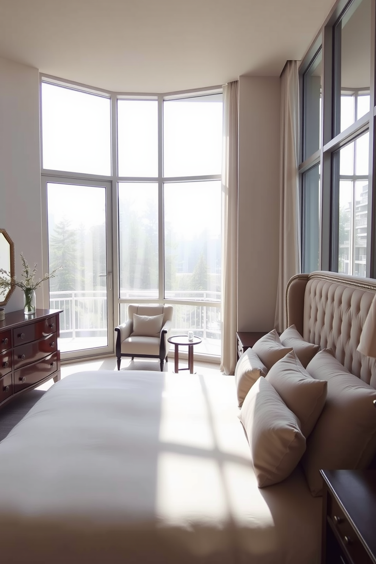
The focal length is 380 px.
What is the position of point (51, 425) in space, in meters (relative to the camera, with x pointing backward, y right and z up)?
(-2.02, -0.72, -0.75)

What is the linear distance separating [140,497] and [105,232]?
4471 millimetres

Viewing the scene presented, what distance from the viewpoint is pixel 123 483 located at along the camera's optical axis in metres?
1.55

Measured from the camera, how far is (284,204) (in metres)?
4.39

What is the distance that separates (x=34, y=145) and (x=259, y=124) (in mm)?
2719

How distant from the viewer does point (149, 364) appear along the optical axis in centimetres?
517

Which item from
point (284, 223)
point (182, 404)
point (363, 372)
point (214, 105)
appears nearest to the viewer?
point (363, 372)

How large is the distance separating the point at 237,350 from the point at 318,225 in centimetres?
175

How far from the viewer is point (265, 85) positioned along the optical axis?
456cm

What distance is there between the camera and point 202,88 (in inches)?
204

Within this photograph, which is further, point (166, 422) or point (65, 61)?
point (65, 61)

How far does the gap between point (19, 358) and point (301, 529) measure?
3087 mm

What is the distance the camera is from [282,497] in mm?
1508

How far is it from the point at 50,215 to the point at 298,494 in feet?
15.1

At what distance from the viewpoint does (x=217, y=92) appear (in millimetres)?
5176

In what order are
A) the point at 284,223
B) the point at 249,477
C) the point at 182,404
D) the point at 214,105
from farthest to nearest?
the point at 214,105 > the point at 284,223 > the point at 182,404 > the point at 249,477

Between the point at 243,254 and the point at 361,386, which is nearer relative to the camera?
the point at 361,386

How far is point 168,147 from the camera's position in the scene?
18.2 feet

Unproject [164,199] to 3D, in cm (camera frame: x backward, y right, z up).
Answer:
(-561, -34, 120)

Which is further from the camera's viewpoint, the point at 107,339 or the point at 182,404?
the point at 107,339

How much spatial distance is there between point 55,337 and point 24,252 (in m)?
1.14

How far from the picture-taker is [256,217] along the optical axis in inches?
182

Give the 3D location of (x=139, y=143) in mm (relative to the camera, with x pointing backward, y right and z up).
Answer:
(-5555, -698, 2006)
